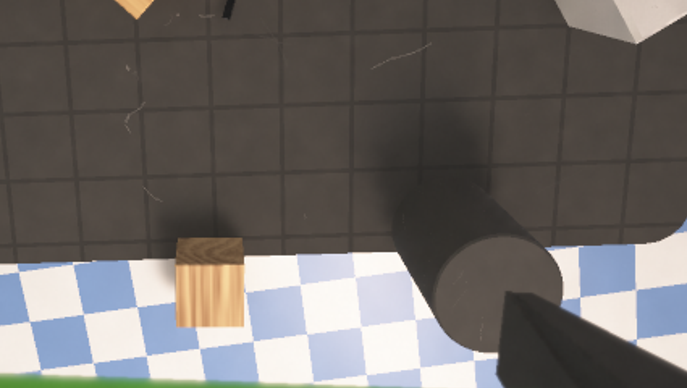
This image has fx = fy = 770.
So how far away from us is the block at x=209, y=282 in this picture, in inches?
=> 9.6in
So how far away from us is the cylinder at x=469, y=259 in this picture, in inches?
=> 8.7in
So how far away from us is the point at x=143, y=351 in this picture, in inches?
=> 10.7in
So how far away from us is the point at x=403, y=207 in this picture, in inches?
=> 10.4in
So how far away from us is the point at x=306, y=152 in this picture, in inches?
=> 10.1in
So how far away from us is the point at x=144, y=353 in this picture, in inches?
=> 10.7in
